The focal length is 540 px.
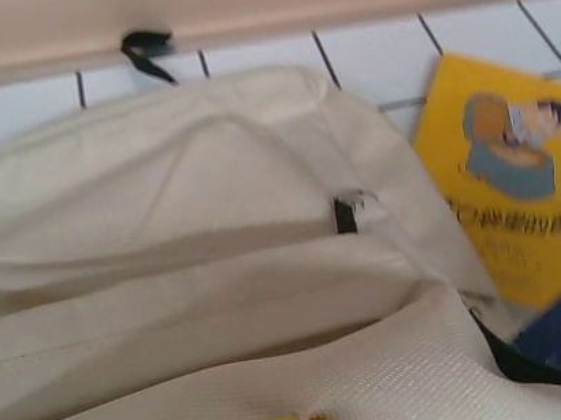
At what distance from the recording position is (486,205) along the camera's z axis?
36.4 centimetres

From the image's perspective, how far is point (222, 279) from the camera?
10.42 inches

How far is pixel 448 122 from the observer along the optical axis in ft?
1.340

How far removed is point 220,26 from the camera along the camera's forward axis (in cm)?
49.1

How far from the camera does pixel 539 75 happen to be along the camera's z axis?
45.7 centimetres

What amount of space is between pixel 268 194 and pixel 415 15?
25.8 cm

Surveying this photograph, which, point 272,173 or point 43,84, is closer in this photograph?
point 272,173

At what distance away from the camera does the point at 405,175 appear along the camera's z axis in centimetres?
35.3

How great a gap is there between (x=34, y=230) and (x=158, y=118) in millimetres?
105

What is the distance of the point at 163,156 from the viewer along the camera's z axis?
35.4 centimetres

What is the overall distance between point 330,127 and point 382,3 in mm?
196

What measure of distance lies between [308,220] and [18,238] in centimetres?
17.5

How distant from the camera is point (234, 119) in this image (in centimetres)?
37.0

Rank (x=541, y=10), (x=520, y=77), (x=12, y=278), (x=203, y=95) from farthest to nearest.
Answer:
1. (x=541, y=10)
2. (x=520, y=77)
3. (x=203, y=95)
4. (x=12, y=278)

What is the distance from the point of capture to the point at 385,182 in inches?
13.80

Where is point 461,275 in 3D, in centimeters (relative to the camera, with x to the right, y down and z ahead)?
(10.2, 3.7, 30.0)

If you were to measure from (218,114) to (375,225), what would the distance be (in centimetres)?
13.3

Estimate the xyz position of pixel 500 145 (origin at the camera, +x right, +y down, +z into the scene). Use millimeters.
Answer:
(160, -47, 394)

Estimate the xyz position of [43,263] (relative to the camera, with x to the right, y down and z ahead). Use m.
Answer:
(-0.141, 0.032, 0.323)

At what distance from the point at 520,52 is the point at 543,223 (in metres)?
0.191

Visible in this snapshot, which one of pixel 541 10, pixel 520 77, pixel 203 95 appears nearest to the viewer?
pixel 203 95

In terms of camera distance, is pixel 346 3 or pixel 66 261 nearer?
pixel 66 261
